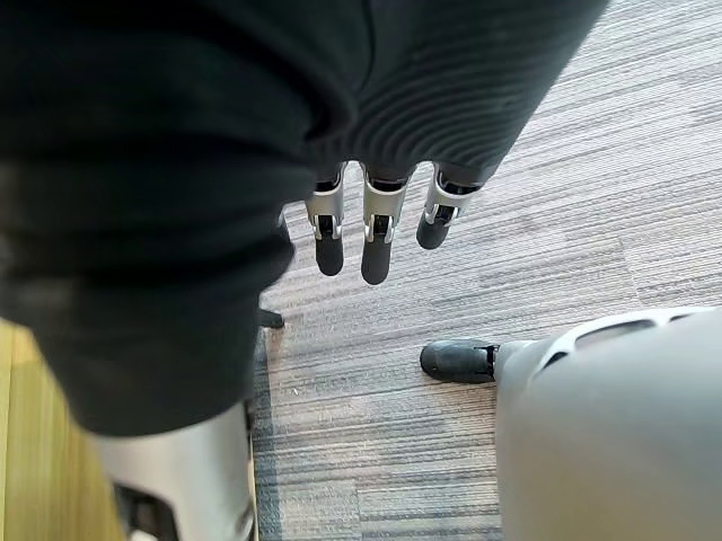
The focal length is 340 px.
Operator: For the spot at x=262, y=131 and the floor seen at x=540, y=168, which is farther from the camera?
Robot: The floor seen at x=540, y=168.
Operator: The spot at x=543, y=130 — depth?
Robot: Roughly 55.0 centimeters.
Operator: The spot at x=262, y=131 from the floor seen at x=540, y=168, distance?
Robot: Roughly 60.9 centimeters.
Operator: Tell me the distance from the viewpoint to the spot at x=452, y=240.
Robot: Roughly 56.0 centimeters.
